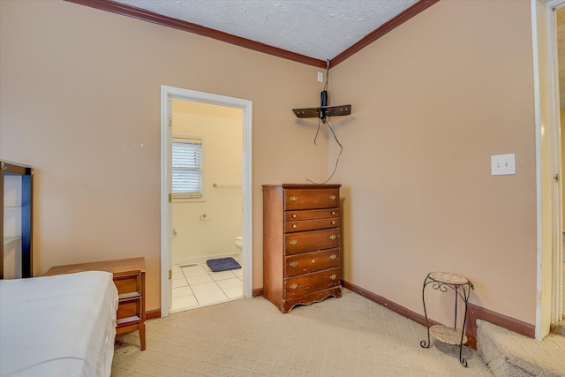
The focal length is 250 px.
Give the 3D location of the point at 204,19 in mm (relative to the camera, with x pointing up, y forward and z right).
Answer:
(1495, 2234, -693)

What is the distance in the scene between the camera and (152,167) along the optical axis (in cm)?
218

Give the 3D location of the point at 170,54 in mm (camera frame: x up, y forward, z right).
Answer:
(1194, 2242, -994)

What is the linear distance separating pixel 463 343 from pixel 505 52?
1900 millimetres

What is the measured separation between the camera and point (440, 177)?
1.92 m

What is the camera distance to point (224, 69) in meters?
2.47

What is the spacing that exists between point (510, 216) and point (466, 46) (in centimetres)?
118

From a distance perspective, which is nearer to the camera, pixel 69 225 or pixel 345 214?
pixel 69 225

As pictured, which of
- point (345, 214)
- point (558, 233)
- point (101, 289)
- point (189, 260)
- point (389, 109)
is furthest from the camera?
point (189, 260)

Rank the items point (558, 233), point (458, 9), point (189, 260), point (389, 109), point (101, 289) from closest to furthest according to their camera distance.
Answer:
point (101, 289)
point (558, 233)
point (458, 9)
point (389, 109)
point (189, 260)

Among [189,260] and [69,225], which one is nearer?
[69,225]

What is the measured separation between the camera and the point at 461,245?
5.86ft

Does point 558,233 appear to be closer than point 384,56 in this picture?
Yes

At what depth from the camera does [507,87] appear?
61.4 inches

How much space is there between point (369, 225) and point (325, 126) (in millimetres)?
1263

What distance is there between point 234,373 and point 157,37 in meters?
2.65

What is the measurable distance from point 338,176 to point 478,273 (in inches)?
61.9

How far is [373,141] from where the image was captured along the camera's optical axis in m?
2.47

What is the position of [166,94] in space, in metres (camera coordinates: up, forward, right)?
(0.83, 2.22, -1.02)

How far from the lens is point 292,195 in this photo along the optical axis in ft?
7.51

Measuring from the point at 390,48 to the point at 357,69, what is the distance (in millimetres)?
414

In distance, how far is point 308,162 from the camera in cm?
293

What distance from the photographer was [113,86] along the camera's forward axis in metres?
2.04
